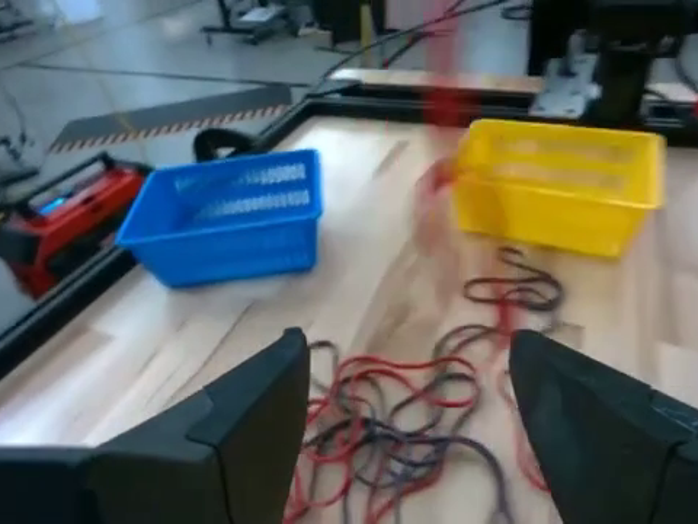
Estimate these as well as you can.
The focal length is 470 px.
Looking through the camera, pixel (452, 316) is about 0.324m away.
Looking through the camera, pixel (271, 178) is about 0.433m away.
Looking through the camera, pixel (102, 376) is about 0.322m away.
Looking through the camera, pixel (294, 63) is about 3.582m away.
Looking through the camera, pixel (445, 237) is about 0.393m away.
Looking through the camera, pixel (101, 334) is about 0.354m away.
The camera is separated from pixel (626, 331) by 0.295m.
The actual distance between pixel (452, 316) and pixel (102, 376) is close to 0.241m.
